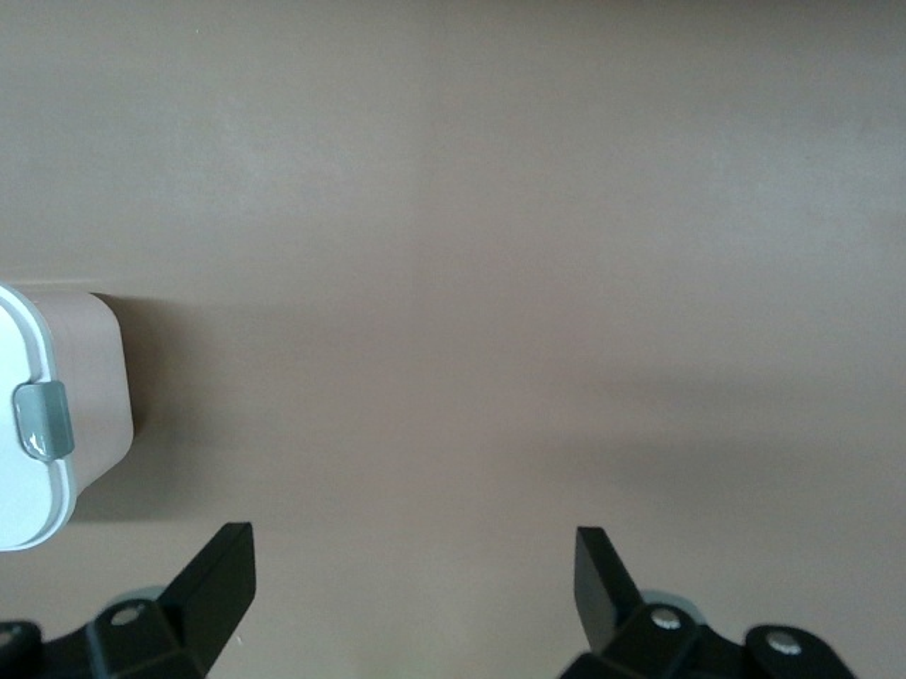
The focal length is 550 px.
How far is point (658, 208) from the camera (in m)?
0.550
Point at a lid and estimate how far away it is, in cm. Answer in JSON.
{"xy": [36, 427], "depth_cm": 43.5}
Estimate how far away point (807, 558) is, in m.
0.606
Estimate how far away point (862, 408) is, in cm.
57.7
